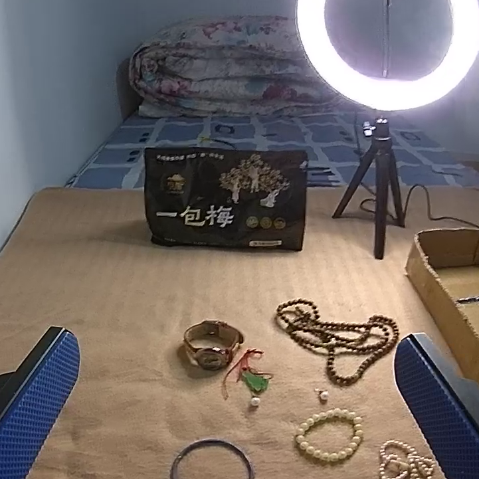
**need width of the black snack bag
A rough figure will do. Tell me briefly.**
0.14 m

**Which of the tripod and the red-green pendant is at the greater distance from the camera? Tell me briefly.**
The tripod is the farther one.

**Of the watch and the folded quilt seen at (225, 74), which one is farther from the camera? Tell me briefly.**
The folded quilt is further.

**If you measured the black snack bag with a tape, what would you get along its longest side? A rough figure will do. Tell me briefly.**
Approximately 0.24 m.

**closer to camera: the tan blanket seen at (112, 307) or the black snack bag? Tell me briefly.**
The tan blanket, by the look of it.

